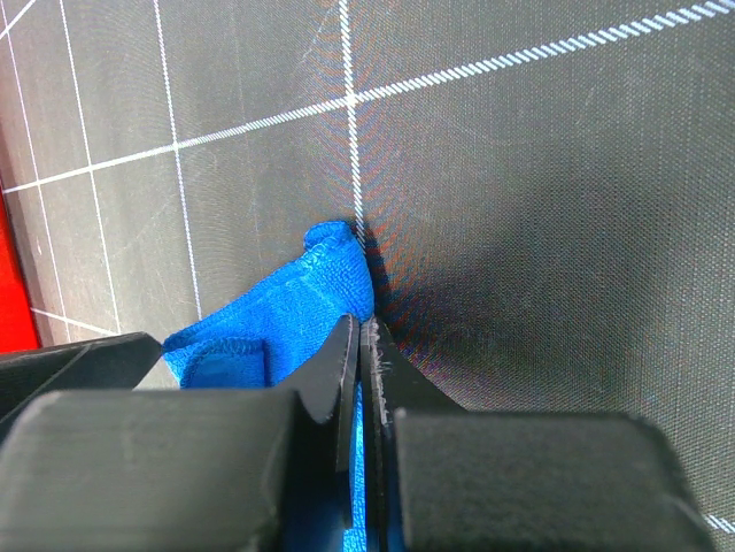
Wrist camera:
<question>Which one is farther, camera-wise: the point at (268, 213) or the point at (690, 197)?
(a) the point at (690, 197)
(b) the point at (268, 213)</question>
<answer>b</answer>
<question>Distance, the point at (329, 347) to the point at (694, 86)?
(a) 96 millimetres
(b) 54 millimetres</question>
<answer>a</answer>
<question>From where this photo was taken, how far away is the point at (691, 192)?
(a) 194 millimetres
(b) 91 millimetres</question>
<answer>b</answer>
